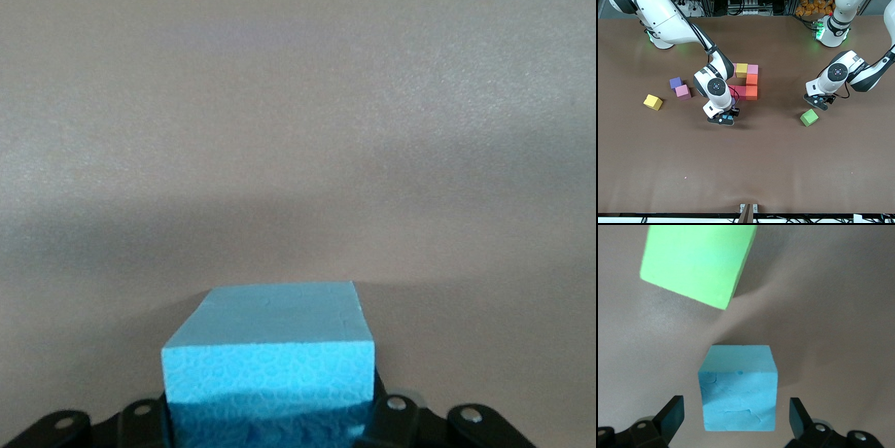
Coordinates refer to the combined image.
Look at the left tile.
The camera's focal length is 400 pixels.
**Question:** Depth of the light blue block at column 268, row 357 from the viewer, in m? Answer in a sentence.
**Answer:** The light blue block at column 268, row 357 sits 0.109 m from the camera.

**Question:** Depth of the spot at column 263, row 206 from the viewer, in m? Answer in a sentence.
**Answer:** The spot at column 263, row 206 sits 0.162 m from the camera.

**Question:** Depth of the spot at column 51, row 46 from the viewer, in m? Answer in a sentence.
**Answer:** The spot at column 51, row 46 sits 0.152 m from the camera.

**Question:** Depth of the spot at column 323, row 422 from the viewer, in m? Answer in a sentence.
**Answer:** The spot at column 323, row 422 sits 0.111 m from the camera.

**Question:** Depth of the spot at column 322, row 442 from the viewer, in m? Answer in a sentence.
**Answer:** The spot at column 322, row 442 sits 0.112 m from the camera.

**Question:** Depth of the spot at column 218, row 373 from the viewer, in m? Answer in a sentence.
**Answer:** The spot at column 218, row 373 sits 0.111 m from the camera.

